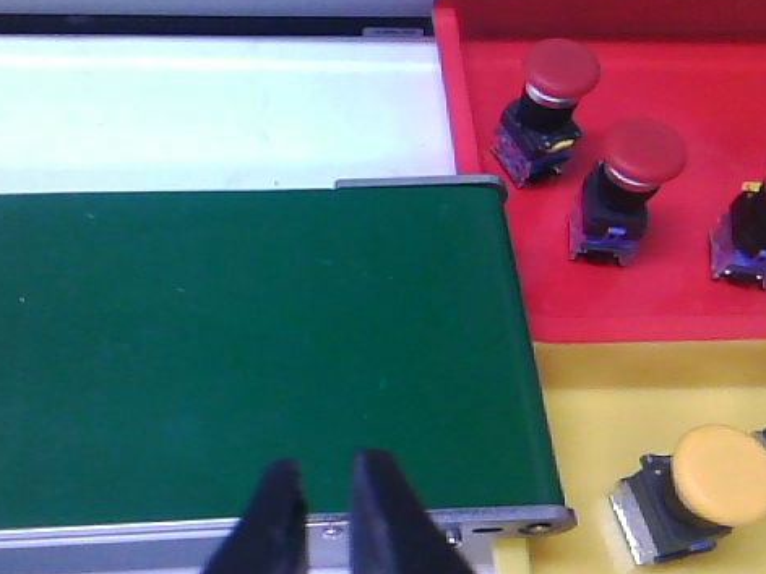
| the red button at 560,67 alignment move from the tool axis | Right by 11.2cm / up by 3.9cm |
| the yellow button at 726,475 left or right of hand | Right |
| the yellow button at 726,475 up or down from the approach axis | Down |
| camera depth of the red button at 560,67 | 39.5cm |
